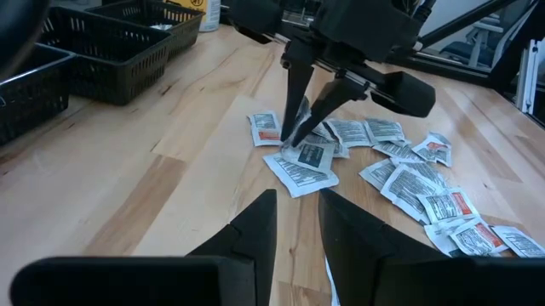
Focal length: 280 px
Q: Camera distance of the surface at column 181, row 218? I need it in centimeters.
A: 19.1
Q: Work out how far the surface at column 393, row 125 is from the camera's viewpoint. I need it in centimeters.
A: 34.0
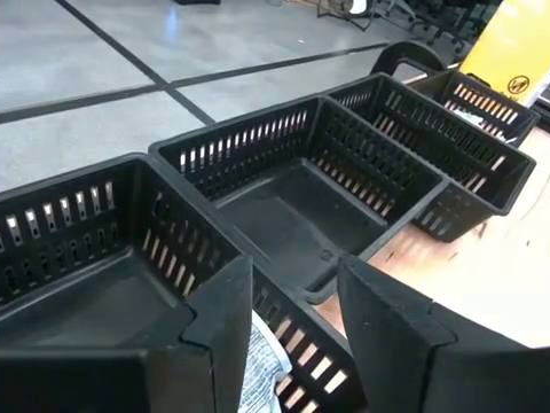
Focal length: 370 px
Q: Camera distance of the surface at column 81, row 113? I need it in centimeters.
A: 153.8
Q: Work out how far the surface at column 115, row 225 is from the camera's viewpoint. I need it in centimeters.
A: 18.3
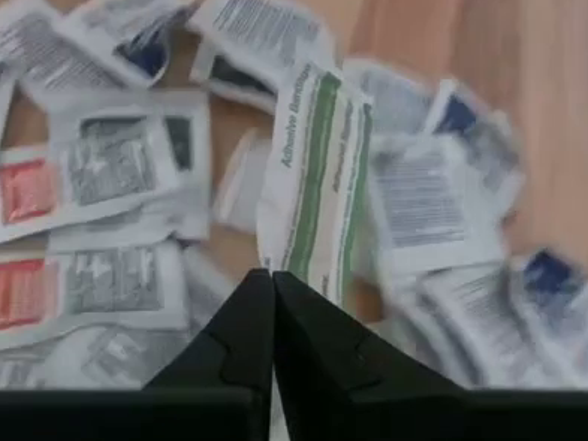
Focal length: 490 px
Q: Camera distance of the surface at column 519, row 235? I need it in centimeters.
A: 19.2
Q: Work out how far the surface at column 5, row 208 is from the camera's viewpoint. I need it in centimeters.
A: 13.1
